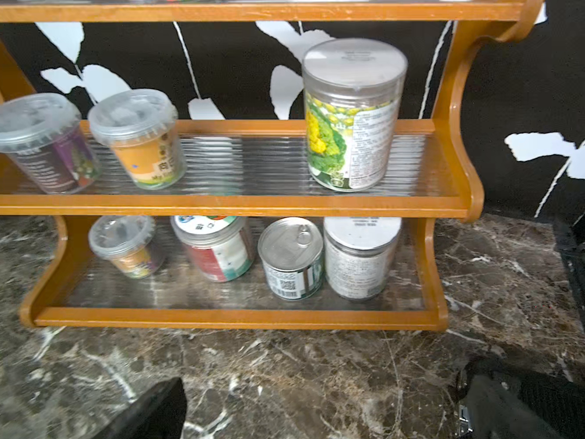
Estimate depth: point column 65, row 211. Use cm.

29.5 cm

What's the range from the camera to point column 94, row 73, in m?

0.574 m

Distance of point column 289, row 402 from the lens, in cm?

31.1 cm

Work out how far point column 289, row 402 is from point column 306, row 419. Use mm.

23 mm

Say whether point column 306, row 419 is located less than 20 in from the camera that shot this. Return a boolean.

true

